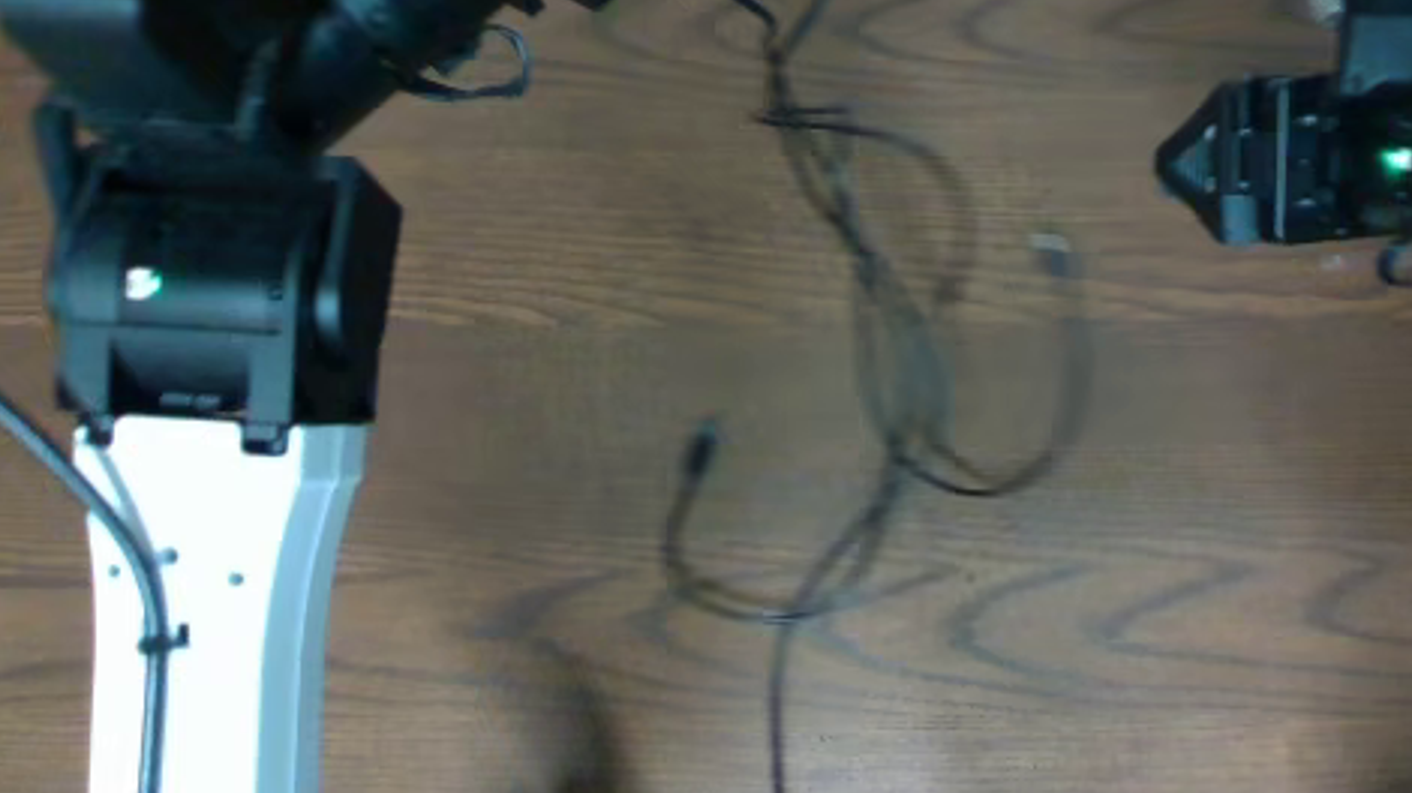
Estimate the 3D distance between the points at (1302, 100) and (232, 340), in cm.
39.8
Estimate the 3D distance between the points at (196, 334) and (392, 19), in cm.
10.7
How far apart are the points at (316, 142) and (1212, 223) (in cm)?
35.6
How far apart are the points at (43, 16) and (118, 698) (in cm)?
18.0
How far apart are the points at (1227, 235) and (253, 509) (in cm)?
38.7
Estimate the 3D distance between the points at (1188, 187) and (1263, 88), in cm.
7.2
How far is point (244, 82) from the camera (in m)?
0.363
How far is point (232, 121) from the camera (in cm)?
35.7
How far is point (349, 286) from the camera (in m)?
0.386
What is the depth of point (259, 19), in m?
0.357
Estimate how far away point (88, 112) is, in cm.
35.9
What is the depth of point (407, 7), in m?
0.401
